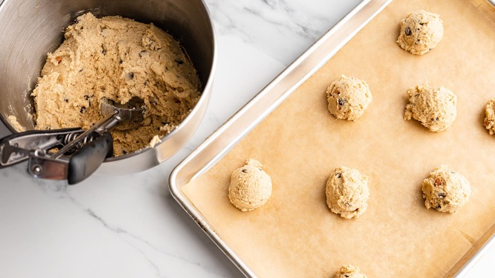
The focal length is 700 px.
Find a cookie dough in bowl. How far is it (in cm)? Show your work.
Pixel: (116, 79)
Edge pixels: (40, 78), (198, 80)
Size in the image = sqrt((198 - 40)^2 + (80 - 78)^2) = 158 px
Actual size ≈ 18.0 cm
Depth = focal length * actual size / size in the image = 700 * 18.0 / 158 = 79.7 cm
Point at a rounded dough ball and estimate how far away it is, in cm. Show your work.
Pixel: (431, 106)
Edge pixels: (409, 98), (456, 115)
Size in the image = sqrt((456 - 409)^2 + (115 - 98)^2) = 50 px
Actual size ≈ 6.3 cm
Depth = focal length * actual size / size in the image = 700 * 6.3 / 50 = 88.2 cm
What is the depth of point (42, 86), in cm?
78.3
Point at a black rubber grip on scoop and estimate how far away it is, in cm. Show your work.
Pixel: (89, 158)
Edge pixels: (67, 181), (111, 135)
Size in the image = sqrt((111 - 67)^2 + (181 - 135)^2) = 64 px
Actual size ≈ 6.0 cm
Depth = focal length * actual size / size in the image = 700 * 6.0 / 64 = 65.6 cm
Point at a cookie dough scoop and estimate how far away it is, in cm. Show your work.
Pixel: (249, 186)
Edge pixels: (243, 211), (256, 160)
Size in the image = sqrt((256 - 243)^2 + (211 - 160)^2) = 53 px
Actual size ≈ 6.2 cm
Depth = focal length * actual size / size in the image = 700 * 6.2 / 53 = 81.9 cm
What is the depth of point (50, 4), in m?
0.780
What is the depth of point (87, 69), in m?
0.792
